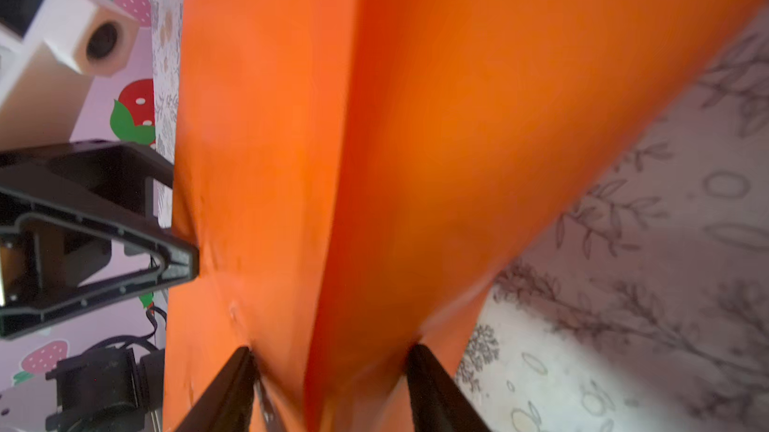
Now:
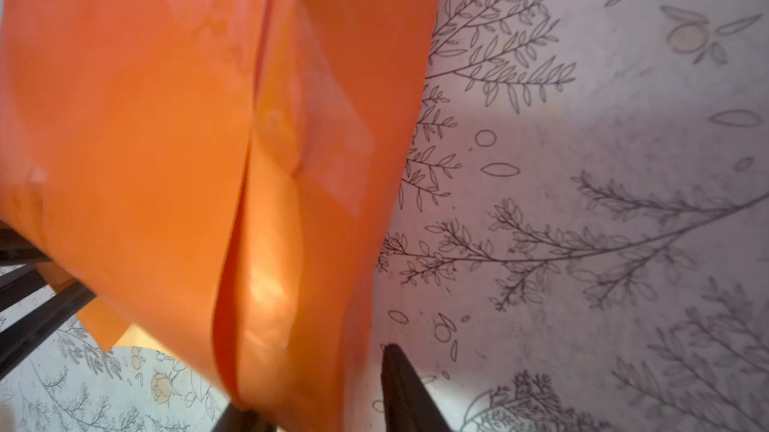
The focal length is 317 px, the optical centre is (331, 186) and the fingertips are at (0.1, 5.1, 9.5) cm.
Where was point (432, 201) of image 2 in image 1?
[608, 250]
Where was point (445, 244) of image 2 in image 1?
[617, 308]
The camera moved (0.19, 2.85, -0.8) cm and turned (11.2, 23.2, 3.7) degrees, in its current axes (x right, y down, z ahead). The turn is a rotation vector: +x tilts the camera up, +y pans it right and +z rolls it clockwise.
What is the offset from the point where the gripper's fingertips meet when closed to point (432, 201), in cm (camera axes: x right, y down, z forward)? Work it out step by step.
In image 1: (608, 250)
Lens distortion: small
With the camera's turn undone = (608, 250) rotated by (-11.2, -23.2, -3.7) degrees = (445, 285)
Disparity in y = 285 - 201 = 84 px
Pixels from centre = 285 - 186 = 99 px
Depth = (focal length * move down - pixels from centre * move ahead) / disparity = (317 * 2.85 - 99 * (-0.8)) / 84 = (903.45 - (-79.2)) / 84 = 982.65 / 84 = 11.7 cm
Right of the camera = (x - centre x) * depth / focal length = (432 - 331) * 11.7 / 317 = 3.7 cm
Down from the camera = (y - centre y) * depth / focal length = (201 - 186) * 11.7 / 317 = 0.6 cm
From the fingertips = (right, down, depth) - fingertips = (3.7, 0.6, 11.7) - (0.1, 5.1, 9.5) = (3.6, -4.5, 2.2) cm
If I closed now, would that point be between the fingertips? no
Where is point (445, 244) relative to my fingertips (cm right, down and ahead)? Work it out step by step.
In image 1: (617, 308)
Lens distortion: small
With the camera's turn undone = (617, 308) rotated by (-11.2, -23.2, -3.7) degrees = (459, 334)
Disparity in y = 334 - 244 = 90 px
Pixels from centre = 334 - 186 = 148 px
Depth = (focal length * move down - pixels from centre * move ahead) / disparity = (317 * 2.85 - 148 * (-0.8)) / 90 = (903.45 - (-118.4)) / 90 = 1021.85 / 90 = 11.4 cm
Right of the camera ~ 4.1 cm
Down from the camera ~ 1.9 cm
From the fingertips = (right, down, depth) - fingertips = (4.1, 1.9, 11.4) - (0.1, 5.1, 9.5) = (4.0, -3.2, 1.9) cm
If I closed now, would that point be between the fingertips? no
